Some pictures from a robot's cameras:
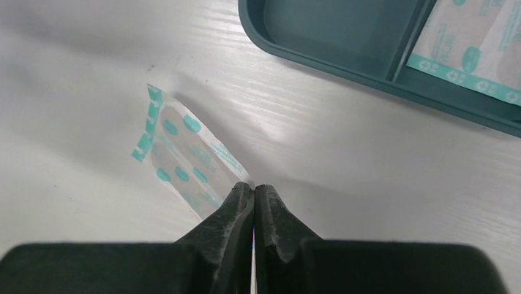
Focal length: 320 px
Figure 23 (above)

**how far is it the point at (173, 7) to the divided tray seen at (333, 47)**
9.4 centimeters

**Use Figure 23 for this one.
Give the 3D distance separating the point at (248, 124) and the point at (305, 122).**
3.3 centimeters

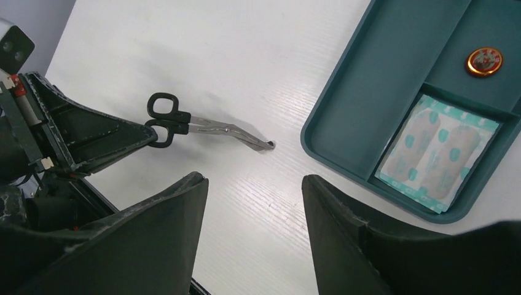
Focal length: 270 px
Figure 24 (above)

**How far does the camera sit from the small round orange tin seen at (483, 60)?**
23.3 centimeters

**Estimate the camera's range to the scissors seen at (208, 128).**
31.9 centimeters

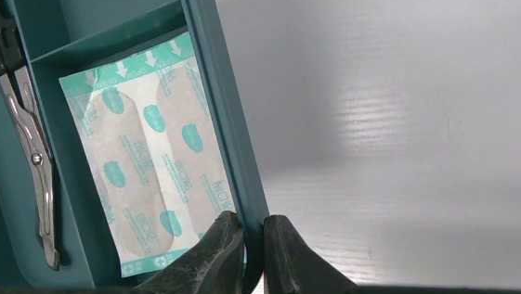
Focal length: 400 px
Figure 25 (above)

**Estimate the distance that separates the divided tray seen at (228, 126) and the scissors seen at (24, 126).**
11.6 centimeters

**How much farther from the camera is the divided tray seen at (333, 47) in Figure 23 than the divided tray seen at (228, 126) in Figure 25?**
3.0 centimeters

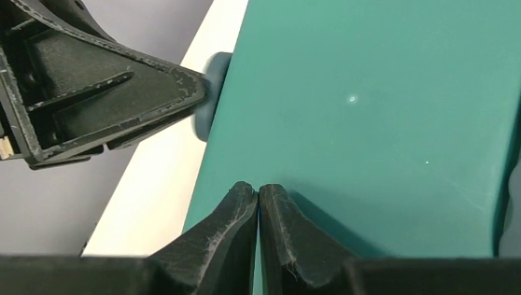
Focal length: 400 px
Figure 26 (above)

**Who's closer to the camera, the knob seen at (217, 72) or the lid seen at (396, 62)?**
the lid

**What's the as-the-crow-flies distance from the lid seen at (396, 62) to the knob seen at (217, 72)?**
8.6 centimeters

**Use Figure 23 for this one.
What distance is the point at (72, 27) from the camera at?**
20.0 centimeters

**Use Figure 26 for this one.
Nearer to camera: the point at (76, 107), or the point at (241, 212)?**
the point at (241, 212)

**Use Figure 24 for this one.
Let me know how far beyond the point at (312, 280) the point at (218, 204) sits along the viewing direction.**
5.4 centimeters

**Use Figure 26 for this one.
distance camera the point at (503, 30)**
12.9 centimeters

